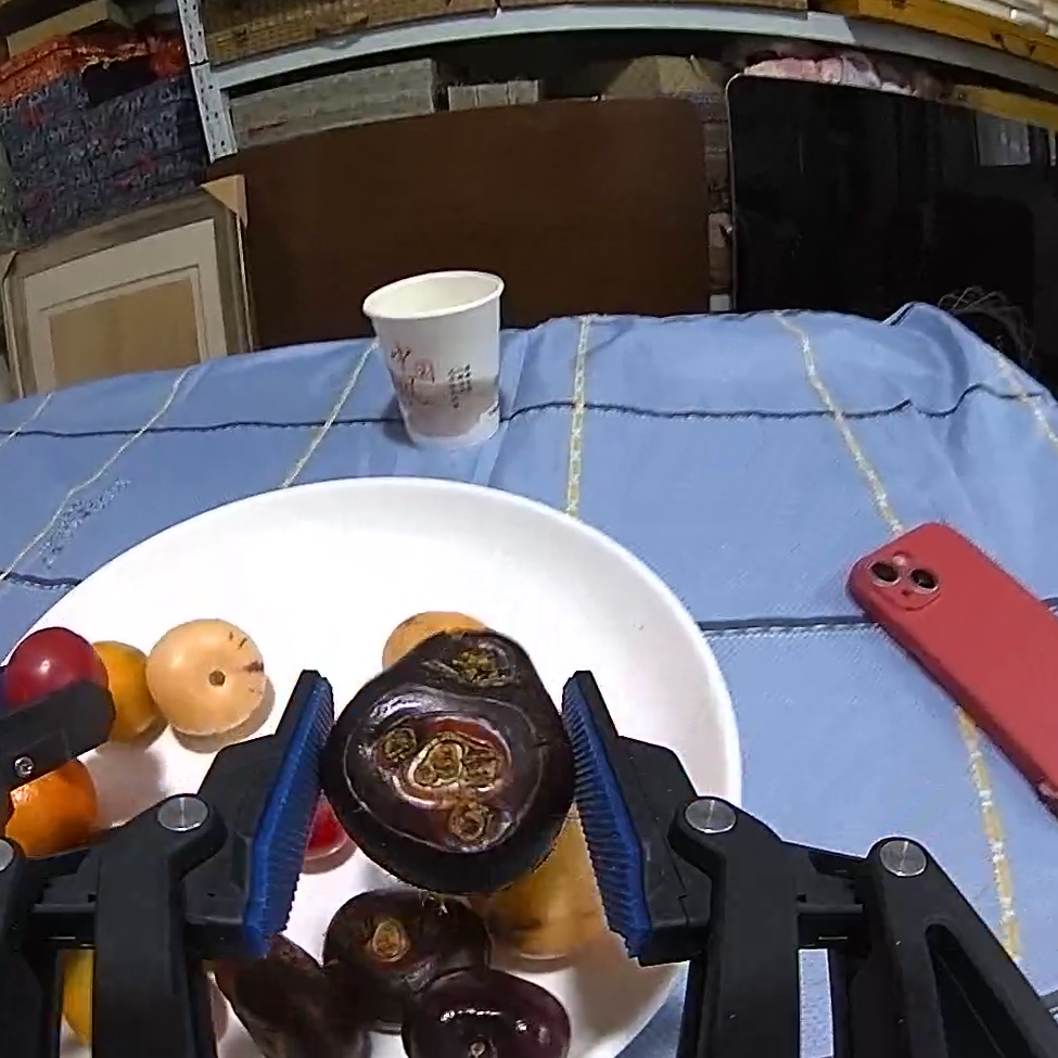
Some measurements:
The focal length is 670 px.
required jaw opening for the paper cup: 6.1 cm.
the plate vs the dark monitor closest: The plate.
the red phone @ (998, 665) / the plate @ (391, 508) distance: 25.4 cm.
